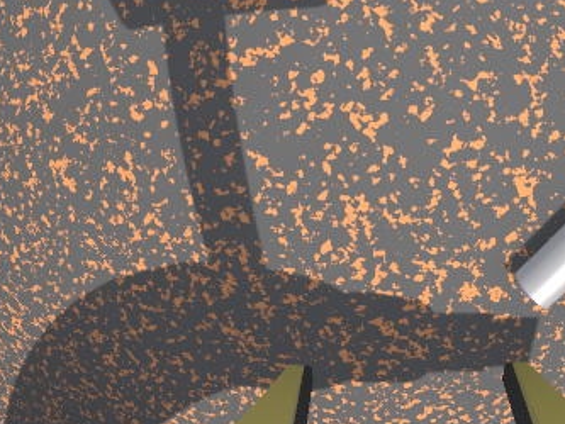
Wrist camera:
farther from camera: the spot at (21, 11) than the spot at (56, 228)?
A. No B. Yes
A. No
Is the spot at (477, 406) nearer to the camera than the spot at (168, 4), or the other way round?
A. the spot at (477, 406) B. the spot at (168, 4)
B. the spot at (168, 4)
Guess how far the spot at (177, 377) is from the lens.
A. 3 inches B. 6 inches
B. 6 inches
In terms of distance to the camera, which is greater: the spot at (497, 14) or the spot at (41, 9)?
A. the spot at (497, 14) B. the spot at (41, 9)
B. the spot at (41, 9)
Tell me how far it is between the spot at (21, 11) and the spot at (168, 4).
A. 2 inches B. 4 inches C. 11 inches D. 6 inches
A. 2 inches
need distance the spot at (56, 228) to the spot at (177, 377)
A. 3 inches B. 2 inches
A. 3 inches
